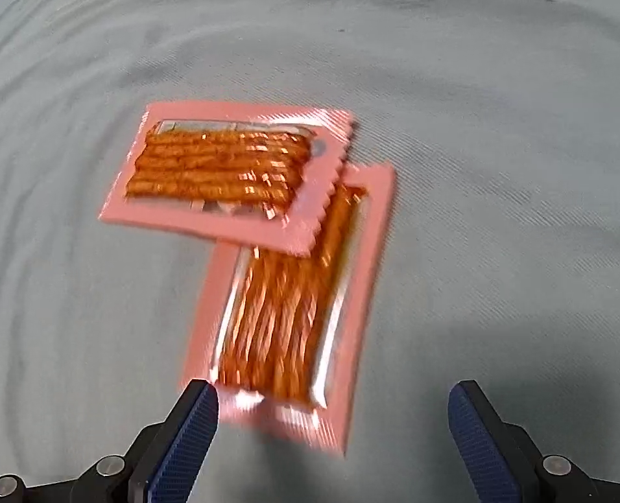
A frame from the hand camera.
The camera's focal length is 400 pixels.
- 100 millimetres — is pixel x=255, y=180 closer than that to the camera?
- nope
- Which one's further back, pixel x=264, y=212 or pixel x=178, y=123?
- The farther one is pixel x=178, y=123.
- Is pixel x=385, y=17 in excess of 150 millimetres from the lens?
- yep
